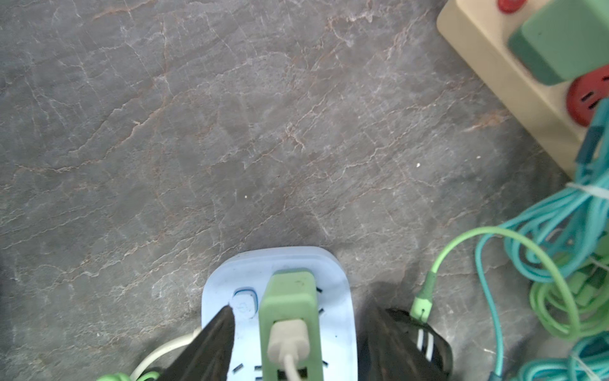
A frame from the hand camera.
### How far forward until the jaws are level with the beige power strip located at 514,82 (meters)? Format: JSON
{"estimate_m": 0.101}

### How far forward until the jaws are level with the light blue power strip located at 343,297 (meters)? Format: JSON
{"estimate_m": 0.031}

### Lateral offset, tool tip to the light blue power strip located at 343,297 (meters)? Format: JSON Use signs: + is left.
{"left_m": -0.026}

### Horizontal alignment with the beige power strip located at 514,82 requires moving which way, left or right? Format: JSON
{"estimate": "right"}

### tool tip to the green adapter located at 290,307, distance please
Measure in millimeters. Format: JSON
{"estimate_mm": 6}

